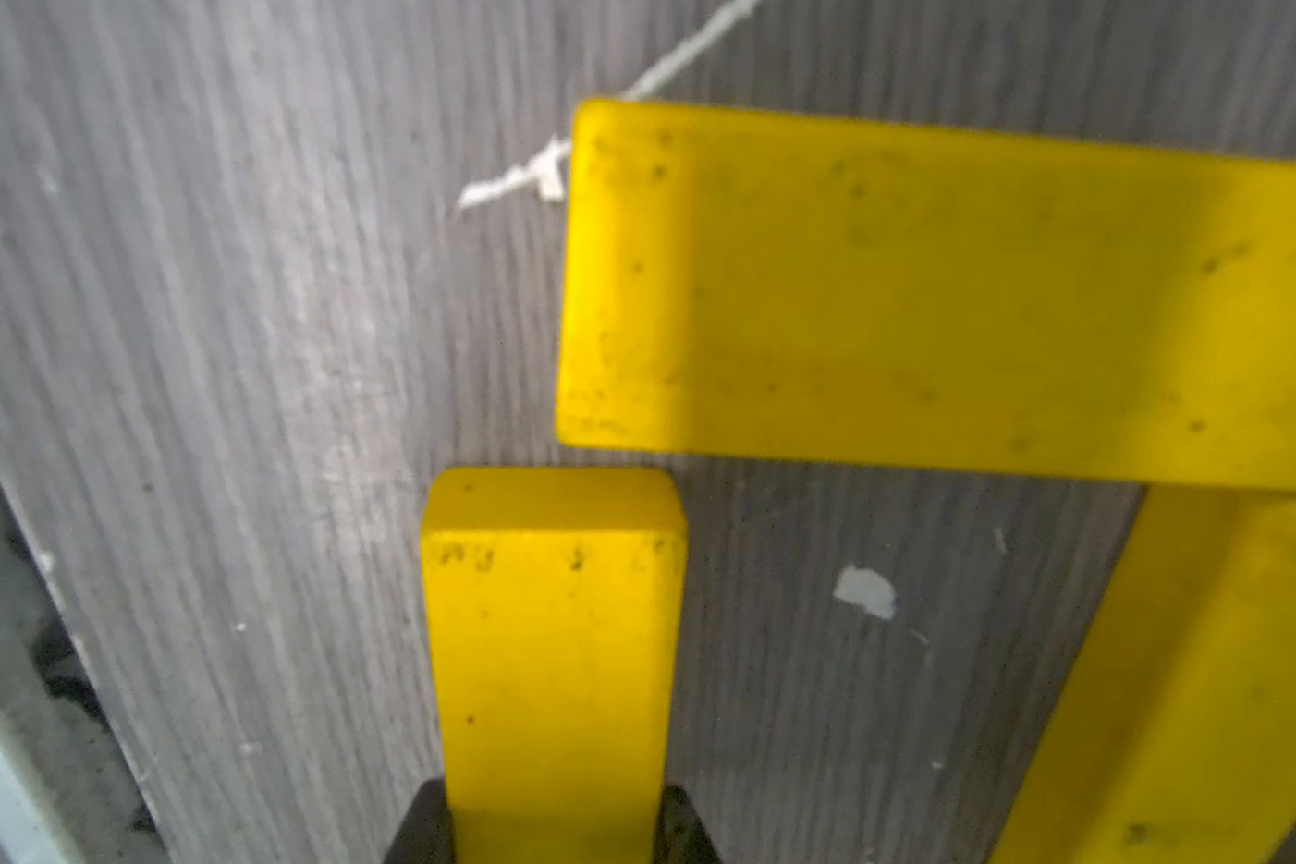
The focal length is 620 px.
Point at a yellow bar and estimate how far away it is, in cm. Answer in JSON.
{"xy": [555, 553], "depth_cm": 6.7}
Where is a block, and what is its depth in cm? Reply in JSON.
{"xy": [1276, 603], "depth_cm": 7.1}
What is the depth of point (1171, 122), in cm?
6.4
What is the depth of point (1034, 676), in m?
0.094
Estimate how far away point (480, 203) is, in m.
0.066
